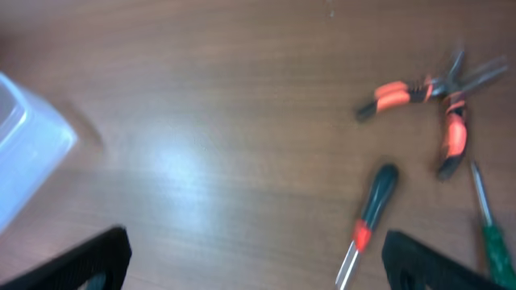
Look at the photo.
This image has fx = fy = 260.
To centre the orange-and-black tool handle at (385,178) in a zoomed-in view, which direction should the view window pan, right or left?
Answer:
Right
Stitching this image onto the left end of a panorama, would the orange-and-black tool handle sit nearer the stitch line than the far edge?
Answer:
Yes
